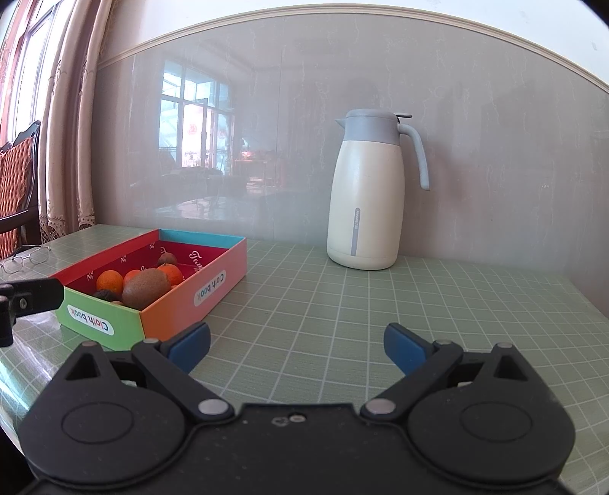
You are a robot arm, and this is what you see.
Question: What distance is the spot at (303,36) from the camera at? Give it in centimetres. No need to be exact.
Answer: ~47 centimetres.

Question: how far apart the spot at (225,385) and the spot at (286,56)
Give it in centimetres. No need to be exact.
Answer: ~61 centimetres.

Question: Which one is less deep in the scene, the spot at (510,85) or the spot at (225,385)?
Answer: The spot at (225,385).

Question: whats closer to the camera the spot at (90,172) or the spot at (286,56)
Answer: The spot at (286,56).

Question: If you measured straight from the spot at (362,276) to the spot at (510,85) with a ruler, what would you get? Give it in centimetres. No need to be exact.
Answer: ~53 centimetres.

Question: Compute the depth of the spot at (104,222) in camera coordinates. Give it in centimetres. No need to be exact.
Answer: ~76 centimetres.

